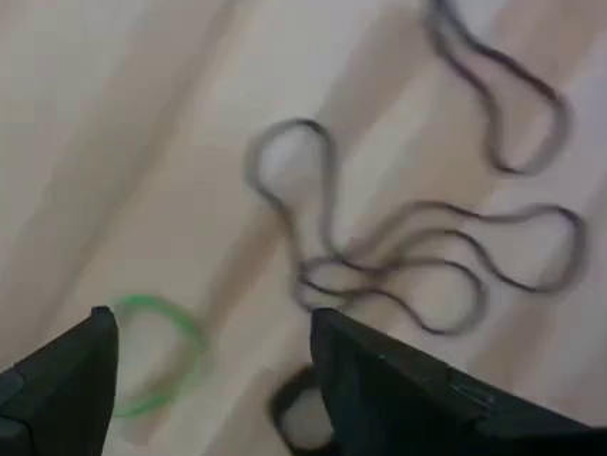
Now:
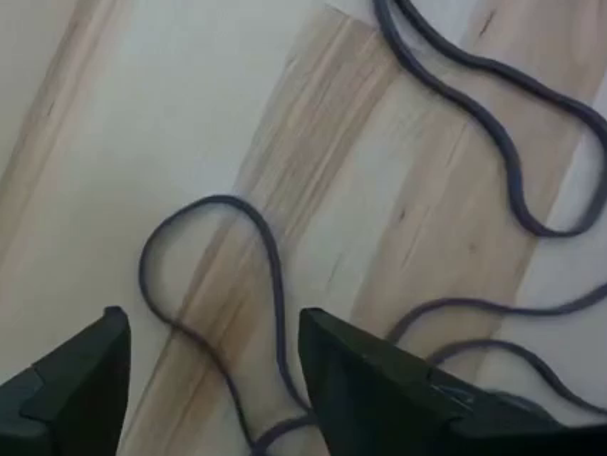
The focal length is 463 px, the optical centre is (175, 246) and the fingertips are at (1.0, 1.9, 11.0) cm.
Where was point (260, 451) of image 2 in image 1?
[302, 274]
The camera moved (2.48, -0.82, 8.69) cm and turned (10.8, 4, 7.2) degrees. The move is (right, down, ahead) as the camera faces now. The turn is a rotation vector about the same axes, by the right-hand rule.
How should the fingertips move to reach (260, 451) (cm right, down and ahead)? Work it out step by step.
In image 1: (302, 274)
Lens distortion: small
With the camera's turn undone = (302, 274) rotated by (-10.8, -4, -7.2) degrees = (279, 348)
Shift in y = 348 - 451 = -103 px
Pixels from centre = 348 - 246 = 102 px
Depth = (focal length · move down - pixels from centre · move ahead) / shift = (463 · (-0.82) - 102 · 8.69) / (-103) = (-379.66 - 886.38) / (-103) = -1266.04 / (-103) = 12.3 cm
Right of the camera = (x - centre x) · depth / focal length = (260 - 175) · 12.3 / 463 = 2.3 cm
Down from the camera = (y - centre y) · depth / focal length = (451 - 246) · 12.3 / 463 = 5.4 cm
Offset = (right, down, depth) - fingertips = (2.3, 5.4, 12.3) - (1.0, 1.9, 11.0) = (1.3, 3.5, 1.3) cm
Between the fingers? no
